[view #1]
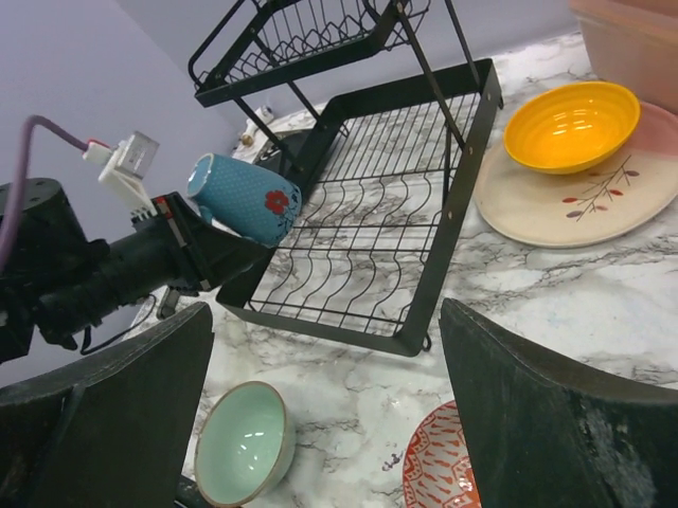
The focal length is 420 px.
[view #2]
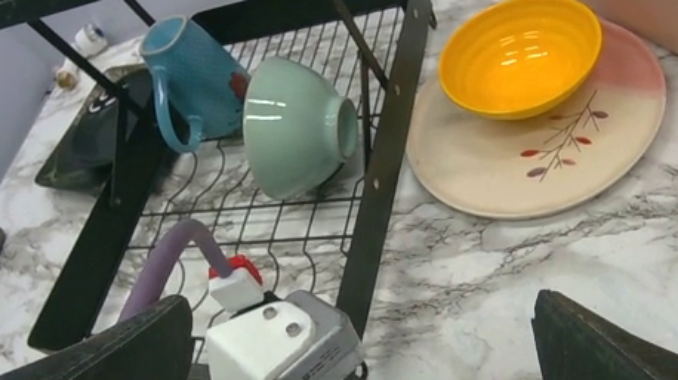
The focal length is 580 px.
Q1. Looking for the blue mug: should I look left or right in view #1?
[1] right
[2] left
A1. [2] left

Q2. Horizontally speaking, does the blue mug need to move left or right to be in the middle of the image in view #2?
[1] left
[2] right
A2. [2] right

